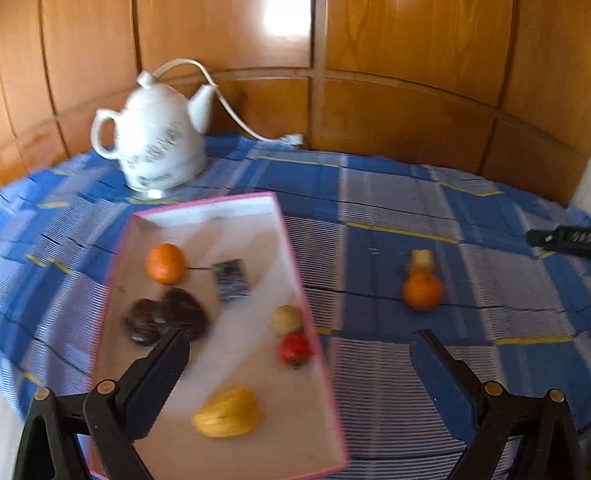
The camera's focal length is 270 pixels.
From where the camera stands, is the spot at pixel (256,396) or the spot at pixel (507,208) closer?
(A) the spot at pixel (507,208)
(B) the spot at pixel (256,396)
B
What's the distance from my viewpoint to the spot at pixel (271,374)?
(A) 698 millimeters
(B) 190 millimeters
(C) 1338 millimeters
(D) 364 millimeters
B
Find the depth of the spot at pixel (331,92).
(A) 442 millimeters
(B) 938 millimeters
A
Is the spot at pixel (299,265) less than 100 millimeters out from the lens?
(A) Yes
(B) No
B
